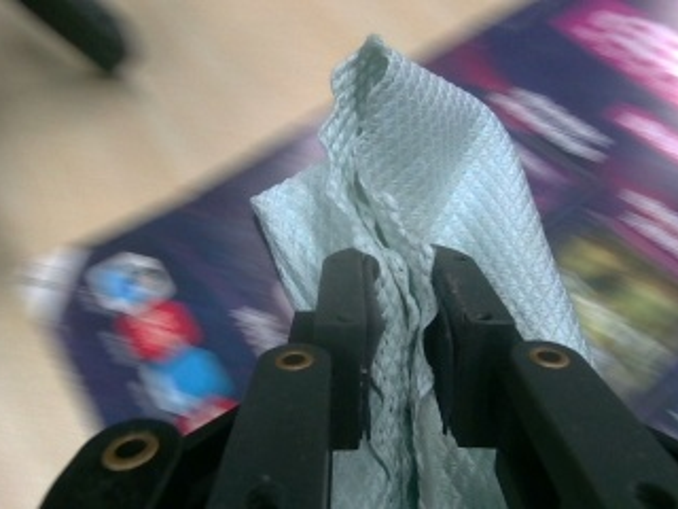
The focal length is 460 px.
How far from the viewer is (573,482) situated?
1.87 inches

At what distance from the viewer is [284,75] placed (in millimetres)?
162

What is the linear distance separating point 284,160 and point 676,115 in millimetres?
124

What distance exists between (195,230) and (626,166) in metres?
0.13

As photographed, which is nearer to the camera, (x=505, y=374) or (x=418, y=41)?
(x=505, y=374)

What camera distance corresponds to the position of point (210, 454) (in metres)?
0.06

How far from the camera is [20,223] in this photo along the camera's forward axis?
0.14 metres

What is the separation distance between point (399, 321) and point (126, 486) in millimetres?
54

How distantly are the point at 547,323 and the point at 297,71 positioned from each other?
120 millimetres

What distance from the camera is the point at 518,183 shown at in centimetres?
10.8

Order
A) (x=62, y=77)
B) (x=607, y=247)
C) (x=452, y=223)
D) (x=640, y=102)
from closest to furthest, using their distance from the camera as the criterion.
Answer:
1. (x=452, y=223)
2. (x=607, y=247)
3. (x=640, y=102)
4. (x=62, y=77)

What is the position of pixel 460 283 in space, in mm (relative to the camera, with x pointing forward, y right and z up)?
(82, 22, -5)

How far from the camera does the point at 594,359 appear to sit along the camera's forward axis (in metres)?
0.11

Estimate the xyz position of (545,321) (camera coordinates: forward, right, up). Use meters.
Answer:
(0.094, 0.043, -0.014)

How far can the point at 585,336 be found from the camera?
107 millimetres

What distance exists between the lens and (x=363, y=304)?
3.06 inches

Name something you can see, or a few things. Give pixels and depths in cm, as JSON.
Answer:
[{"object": "blurred book", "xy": [666, 117], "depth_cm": 14.2}, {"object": "cloth", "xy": [422, 160], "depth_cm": 11.0}]

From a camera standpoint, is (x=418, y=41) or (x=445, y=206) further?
(x=418, y=41)
